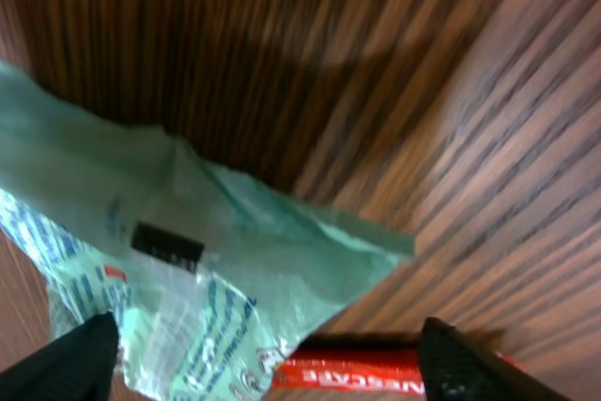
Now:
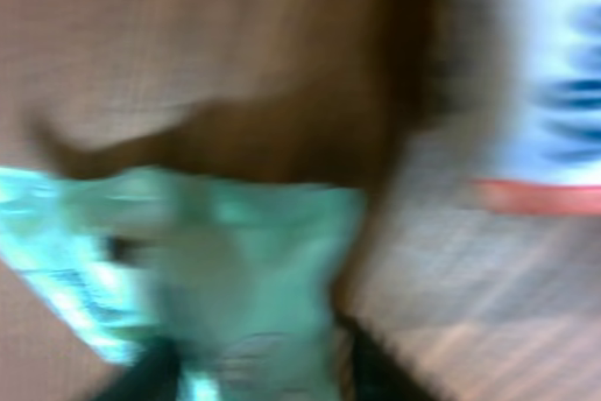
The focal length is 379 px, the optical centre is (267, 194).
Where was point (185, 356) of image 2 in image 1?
on the gripper
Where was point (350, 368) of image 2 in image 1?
on the gripper
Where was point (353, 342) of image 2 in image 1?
on the gripper
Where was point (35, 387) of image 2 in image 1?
out of view
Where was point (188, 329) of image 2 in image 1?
moved
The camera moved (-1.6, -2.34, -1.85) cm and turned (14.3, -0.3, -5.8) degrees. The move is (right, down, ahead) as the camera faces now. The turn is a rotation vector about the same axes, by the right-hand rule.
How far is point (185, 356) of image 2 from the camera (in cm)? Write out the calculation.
Match in image 1: it moves with the camera, so can't triangulate
Depth: about 7.7 cm
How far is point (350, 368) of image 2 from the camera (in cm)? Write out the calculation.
Match in image 1: it moves with the camera, so can't triangulate
Depth: about 7.7 cm
